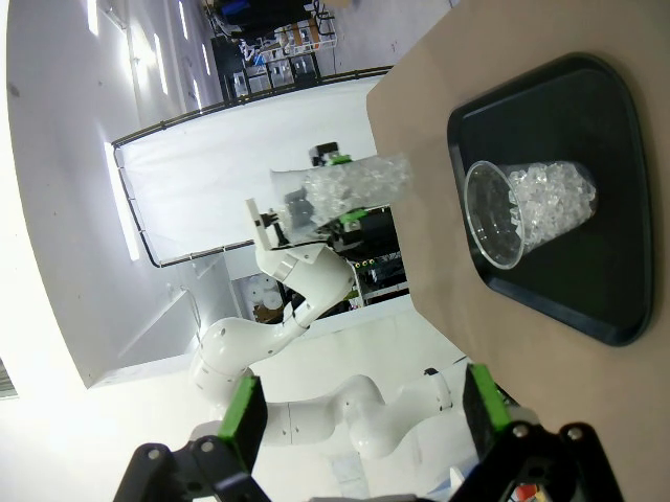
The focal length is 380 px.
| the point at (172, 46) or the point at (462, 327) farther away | The point at (172, 46). |
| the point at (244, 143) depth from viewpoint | 2.45 m. |
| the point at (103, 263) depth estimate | 2.49 m. |
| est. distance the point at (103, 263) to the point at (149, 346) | 0.78 m. |
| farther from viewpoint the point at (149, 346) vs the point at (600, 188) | The point at (149, 346). |
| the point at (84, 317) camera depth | 2.11 m. |
